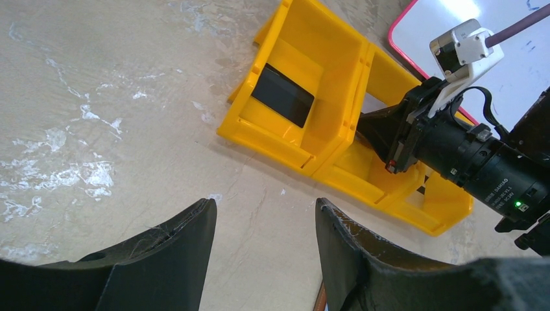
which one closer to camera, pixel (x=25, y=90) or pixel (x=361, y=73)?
pixel (x=25, y=90)
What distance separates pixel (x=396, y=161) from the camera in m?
around 0.309 m
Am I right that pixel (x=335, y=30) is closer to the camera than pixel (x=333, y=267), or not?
no
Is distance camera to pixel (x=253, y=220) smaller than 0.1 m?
no
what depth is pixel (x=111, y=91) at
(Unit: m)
around 0.272 m
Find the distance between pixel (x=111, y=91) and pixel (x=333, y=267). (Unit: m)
around 0.273 m
